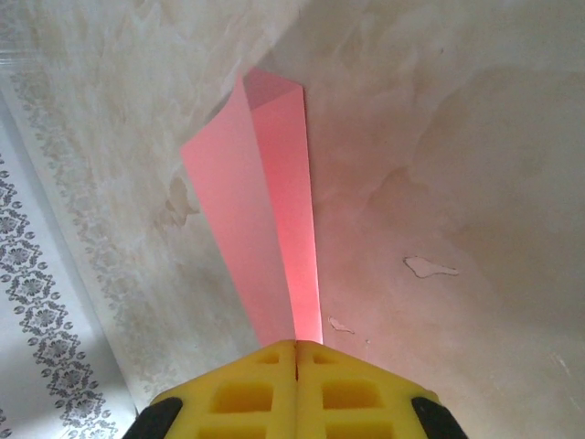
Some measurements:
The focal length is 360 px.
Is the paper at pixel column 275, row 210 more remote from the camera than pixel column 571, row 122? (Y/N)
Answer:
Y
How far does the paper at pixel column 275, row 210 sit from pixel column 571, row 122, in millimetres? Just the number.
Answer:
93
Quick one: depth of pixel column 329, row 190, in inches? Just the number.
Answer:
5.0
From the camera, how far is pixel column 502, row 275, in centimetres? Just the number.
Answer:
9.2
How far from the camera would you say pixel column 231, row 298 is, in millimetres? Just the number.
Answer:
212
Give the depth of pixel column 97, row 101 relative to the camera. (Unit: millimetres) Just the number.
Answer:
274
